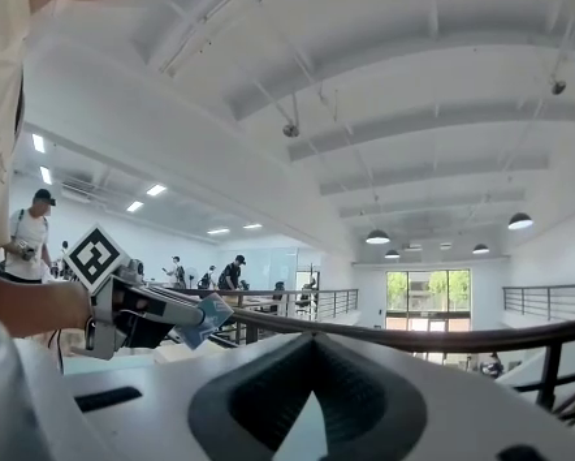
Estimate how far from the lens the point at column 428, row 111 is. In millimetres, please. Approximately 2317 millimetres.
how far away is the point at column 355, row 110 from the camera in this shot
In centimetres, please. Approximately 266.1 centimetres.
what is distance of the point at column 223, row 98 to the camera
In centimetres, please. Approximately 263.1 centimetres.
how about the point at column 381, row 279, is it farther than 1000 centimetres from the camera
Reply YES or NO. NO.
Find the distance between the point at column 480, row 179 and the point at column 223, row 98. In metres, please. Approximately 5.449 metres.
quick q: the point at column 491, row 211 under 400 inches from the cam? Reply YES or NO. YES.
